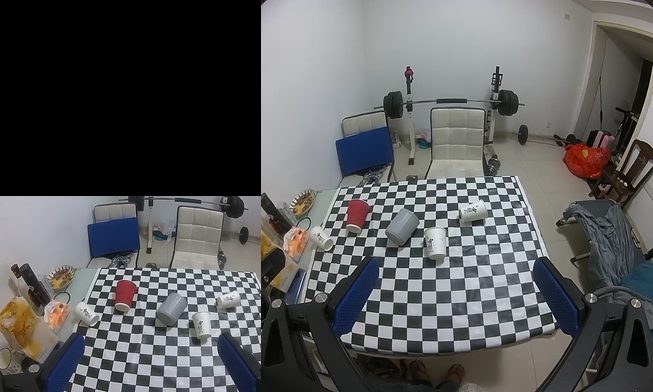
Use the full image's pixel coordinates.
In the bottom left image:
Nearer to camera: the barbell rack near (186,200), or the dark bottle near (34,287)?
The dark bottle

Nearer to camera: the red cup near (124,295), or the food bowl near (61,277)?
The red cup

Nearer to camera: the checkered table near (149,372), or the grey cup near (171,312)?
The checkered table

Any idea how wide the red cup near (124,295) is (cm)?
7.6 centimeters

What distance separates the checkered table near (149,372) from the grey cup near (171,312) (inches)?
8.8 inches

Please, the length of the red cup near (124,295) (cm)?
13.0 centimeters

